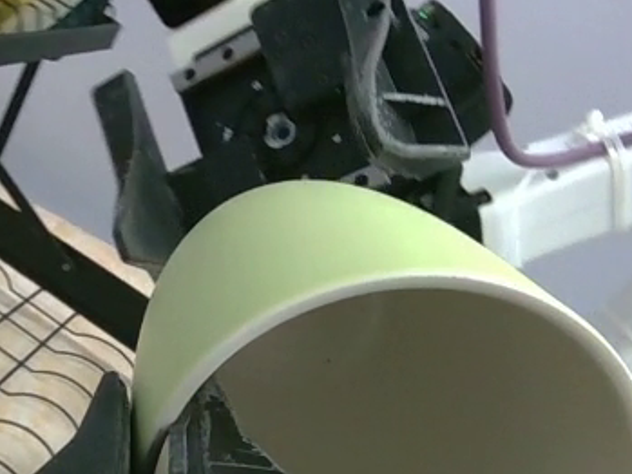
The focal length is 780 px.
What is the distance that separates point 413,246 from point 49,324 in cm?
56.5

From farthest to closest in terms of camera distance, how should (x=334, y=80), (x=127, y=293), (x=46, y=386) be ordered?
(x=127, y=293) → (x=46, y=386) → (x=334, y=80)

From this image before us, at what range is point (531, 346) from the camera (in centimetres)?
15.2

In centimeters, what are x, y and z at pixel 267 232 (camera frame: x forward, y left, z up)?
(14.3, 0.9, 0.1)

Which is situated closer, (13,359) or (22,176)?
(13,359)

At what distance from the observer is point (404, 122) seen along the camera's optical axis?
1.051ft

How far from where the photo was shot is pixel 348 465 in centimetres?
18.2

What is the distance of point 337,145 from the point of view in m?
0.356

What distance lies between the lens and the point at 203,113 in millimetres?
373

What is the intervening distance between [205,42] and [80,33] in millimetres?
144

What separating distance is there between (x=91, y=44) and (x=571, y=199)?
0.989 feet

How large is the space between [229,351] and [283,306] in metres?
0.010

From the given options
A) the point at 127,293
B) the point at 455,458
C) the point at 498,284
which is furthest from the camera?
the point at 127,293

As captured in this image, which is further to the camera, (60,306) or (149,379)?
(60,306)

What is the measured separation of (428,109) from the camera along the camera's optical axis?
0.326m

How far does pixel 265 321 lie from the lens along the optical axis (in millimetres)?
114

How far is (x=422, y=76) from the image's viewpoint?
1.092 ft

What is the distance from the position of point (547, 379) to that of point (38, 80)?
2.497ft

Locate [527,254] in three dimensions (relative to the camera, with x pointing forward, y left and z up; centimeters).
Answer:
(45.4, -11.1, -1.0)

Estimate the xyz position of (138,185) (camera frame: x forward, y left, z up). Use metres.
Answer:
(0.303, 0.070, 0.021)

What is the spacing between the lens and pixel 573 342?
5.38 inches

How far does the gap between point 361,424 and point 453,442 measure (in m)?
0.023

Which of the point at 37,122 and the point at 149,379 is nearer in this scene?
the point at 149,379
